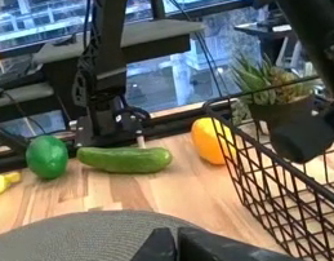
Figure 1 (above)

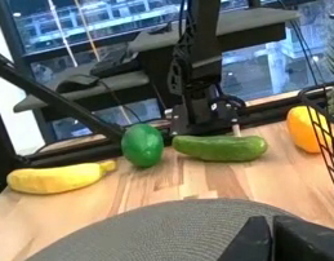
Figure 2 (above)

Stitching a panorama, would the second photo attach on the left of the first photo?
yes
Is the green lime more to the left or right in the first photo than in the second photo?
left
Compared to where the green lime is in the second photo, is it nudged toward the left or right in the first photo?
left
